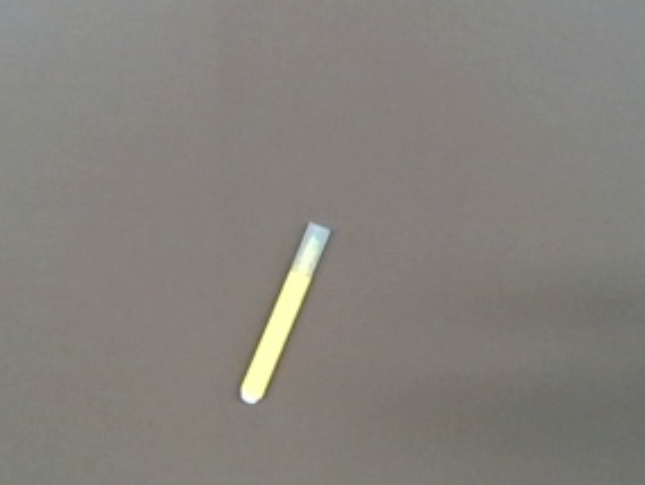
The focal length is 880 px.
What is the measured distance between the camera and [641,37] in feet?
1.92

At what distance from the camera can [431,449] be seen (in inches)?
24.93

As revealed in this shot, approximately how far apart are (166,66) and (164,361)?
0.20m

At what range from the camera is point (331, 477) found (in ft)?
2.08

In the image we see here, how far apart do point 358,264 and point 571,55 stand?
0.649ft

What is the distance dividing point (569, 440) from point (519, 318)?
97 millimetres

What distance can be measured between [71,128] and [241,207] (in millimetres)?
126

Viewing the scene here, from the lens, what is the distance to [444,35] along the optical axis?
0.58 metres

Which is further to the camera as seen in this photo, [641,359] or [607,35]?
[641,359]

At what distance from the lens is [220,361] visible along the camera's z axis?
61.2cm

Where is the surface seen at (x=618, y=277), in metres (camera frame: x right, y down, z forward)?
(0.202, 0.023, 0.616)

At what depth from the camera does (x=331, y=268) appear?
604 millimetres

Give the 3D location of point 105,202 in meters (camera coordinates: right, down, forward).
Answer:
(-0.148, -0.027, 0.586)

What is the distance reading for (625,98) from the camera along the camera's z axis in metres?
0.59

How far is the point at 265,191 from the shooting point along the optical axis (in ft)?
1.94

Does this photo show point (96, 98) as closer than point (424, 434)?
Yes

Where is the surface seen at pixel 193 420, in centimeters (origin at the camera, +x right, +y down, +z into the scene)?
(-9.1, 12.4, 61.9)

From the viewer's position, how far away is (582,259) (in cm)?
61.2

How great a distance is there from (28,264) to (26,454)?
0.454 ft

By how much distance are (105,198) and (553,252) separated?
0.31 meters

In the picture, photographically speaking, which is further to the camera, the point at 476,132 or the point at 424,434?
the point at 424,434
